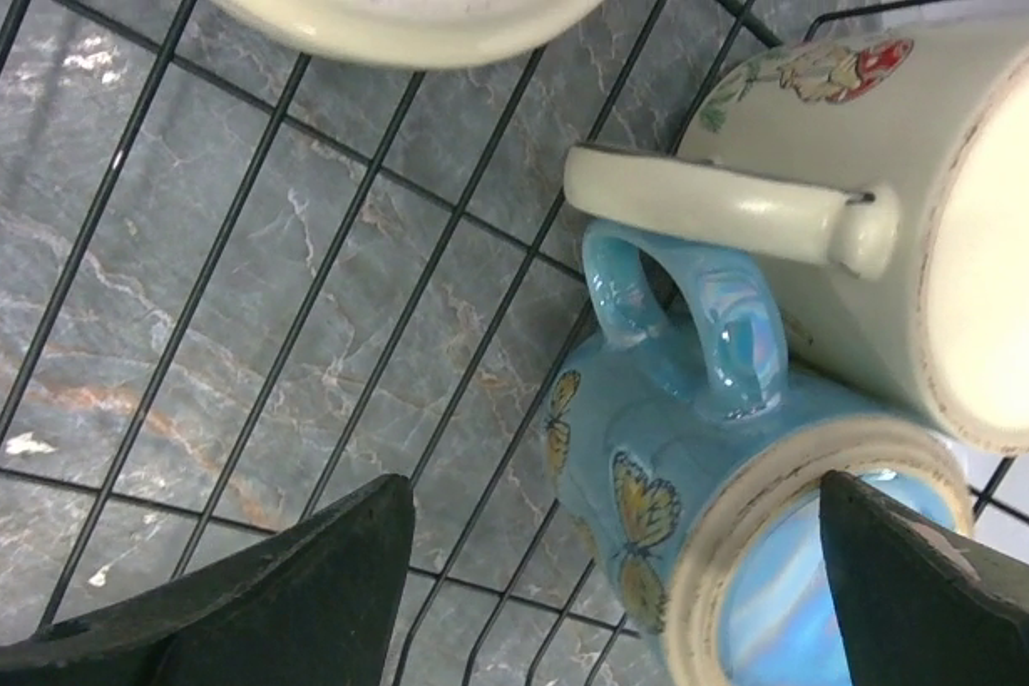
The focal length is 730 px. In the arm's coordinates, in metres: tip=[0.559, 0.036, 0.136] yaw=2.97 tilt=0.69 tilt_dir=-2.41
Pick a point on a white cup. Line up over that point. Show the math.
White cup: at (957, 173)
Going straight down, the gripper lands at: (458, 348)
Gap right in the image ≈ 0.066 m
Gap up in the image ≈ 0.062 m
Image right, in the arm's axes = (cos(yaw), sin(yaw)) = (cos(2.97), sin(2.97)) = (-0.985, 0.171)
Image up, in the arm's axes = (-sin(yaw), cos(yaw)) = (-0.171, -0.985)
Move = gap right * image right + gap up * image up = 0.066 * (-0.985, 0.171) + 0.062 * (-0.171, -0.985) = (-0.076, -0.050) m
Goal = tip + move = (0.559, 0.036) + (-0.076, -0.050) = (0.483, -0.014) m
Distance to move = sqrt((-0.076)^2 + (-0.050)^2) = 0.091 m
Lined up before moving (within 0.02 m)? 0.091 >= 0.02, so no
